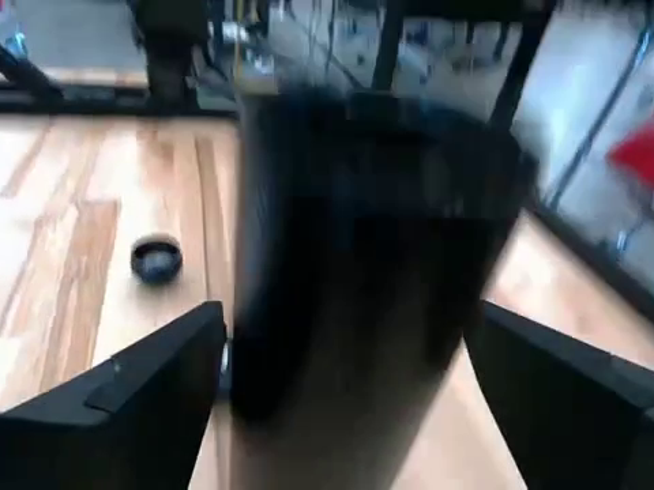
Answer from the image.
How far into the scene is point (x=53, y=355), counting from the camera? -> 9.9 in
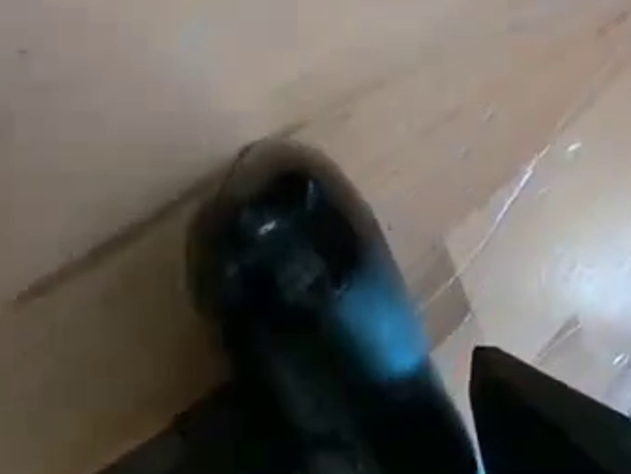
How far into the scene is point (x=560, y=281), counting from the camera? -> 6.0 in
